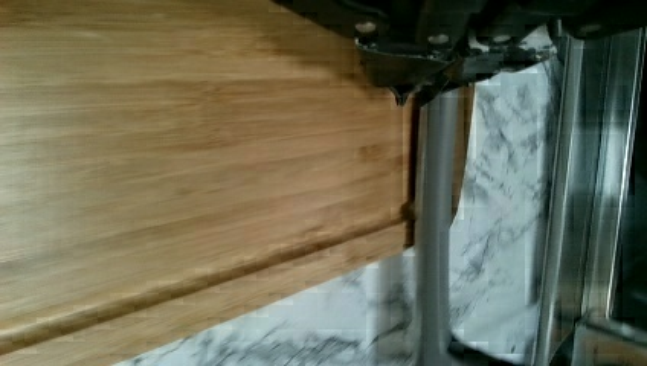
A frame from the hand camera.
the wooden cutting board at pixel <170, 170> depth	14.8 centimetres.
